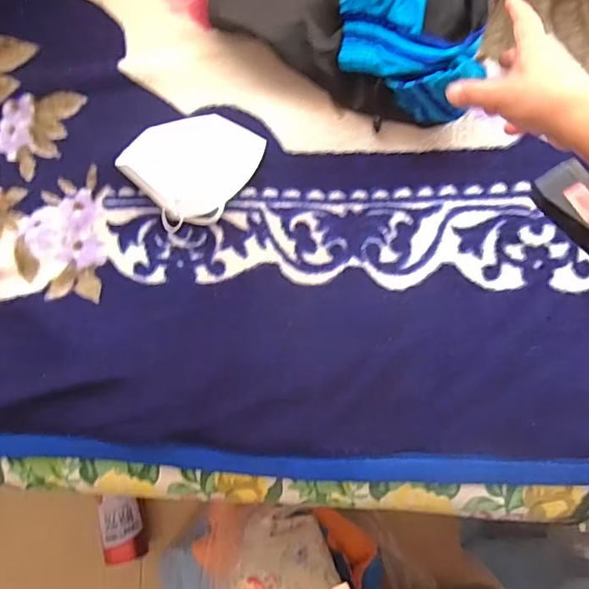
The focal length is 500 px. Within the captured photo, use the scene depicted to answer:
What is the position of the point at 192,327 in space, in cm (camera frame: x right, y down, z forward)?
(-10.4, 3.3, 51.0)

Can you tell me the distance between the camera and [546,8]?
1.631 feet

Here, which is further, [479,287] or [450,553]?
[450,553]

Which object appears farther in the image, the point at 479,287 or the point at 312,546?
the point at 312,546

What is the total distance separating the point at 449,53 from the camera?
437mm

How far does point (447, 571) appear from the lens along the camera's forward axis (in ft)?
2.950

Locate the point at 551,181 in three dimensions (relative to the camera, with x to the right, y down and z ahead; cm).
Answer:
(16.5, -7.3, 32.4)

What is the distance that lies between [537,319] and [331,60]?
0.320 metres

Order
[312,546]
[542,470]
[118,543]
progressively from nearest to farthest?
[542,470] → [312,546] → [118,543]

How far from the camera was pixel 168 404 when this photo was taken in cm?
50.1

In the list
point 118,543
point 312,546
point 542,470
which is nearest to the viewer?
point 542,470

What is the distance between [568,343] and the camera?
0.486 m

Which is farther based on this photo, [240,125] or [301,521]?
[301,521]

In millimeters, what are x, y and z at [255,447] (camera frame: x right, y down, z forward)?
(-38, 150, 503)

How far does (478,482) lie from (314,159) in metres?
0.360

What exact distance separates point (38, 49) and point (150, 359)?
0.353 m

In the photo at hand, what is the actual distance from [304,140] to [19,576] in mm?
1774

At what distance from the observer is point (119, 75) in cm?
50.9

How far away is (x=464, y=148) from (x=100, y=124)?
0.376 m

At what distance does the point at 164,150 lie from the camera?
48.8 centimetres

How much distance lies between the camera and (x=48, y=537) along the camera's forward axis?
5.489 feet

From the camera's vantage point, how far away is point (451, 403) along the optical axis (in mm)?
496

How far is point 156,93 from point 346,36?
0.201 meters
